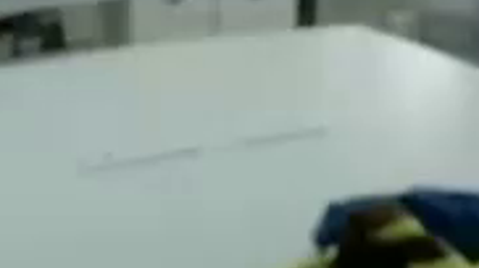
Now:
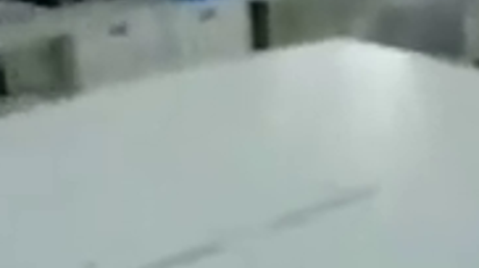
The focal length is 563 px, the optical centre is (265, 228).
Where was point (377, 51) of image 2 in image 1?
[390, 39]
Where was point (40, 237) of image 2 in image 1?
[76, 135]
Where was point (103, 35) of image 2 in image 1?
[158, 2]
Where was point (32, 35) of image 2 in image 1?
out of view
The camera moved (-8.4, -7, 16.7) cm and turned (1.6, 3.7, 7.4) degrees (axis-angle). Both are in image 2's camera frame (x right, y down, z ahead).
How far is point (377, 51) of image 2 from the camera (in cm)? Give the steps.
In image 1: (390, 39)
Lens distortion: too large to triangulate
Estimated depth: about 101.1 cm
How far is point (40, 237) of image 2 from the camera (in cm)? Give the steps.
In image 1: (76, 135)
Lens distortion: too large to triangulate
Estimated depth: about 46.8 cm
